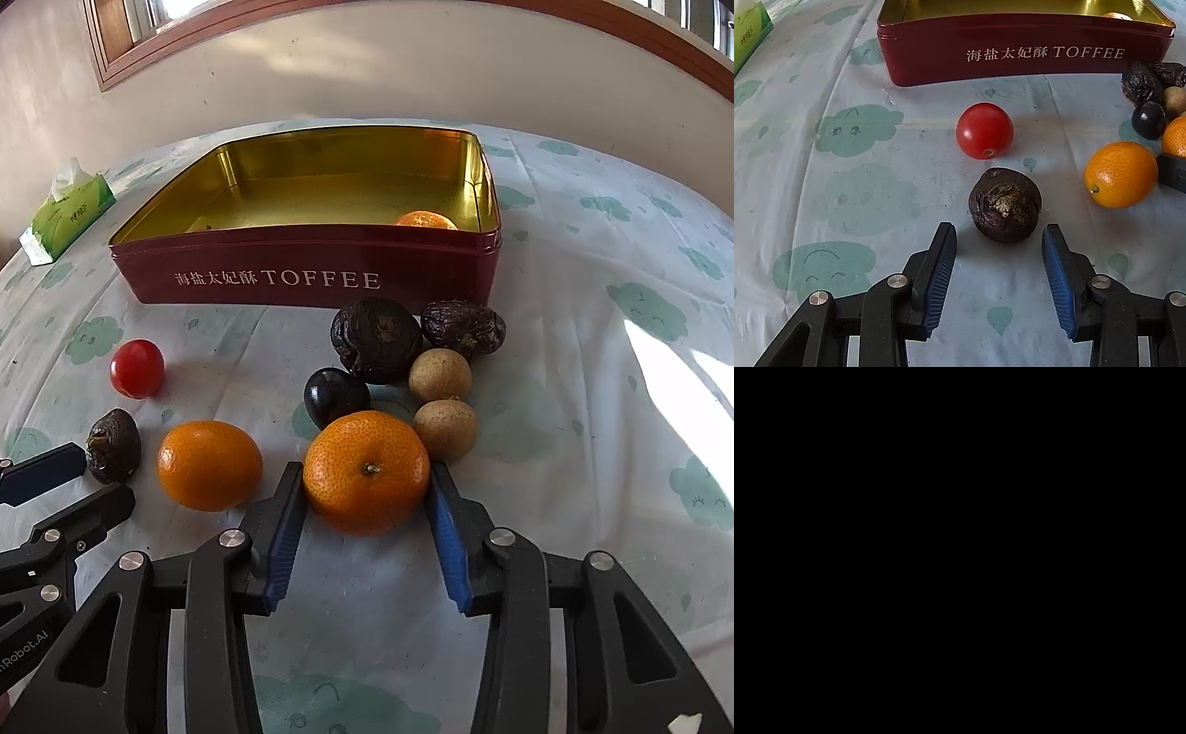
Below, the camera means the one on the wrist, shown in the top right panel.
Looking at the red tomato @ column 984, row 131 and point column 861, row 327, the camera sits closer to point column 861, row 327.
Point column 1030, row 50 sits 6.4 inches from the camera.
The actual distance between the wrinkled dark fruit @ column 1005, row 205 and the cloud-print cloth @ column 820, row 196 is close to 4.4 inches.
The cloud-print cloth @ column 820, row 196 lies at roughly 5.9 inches from the camera.
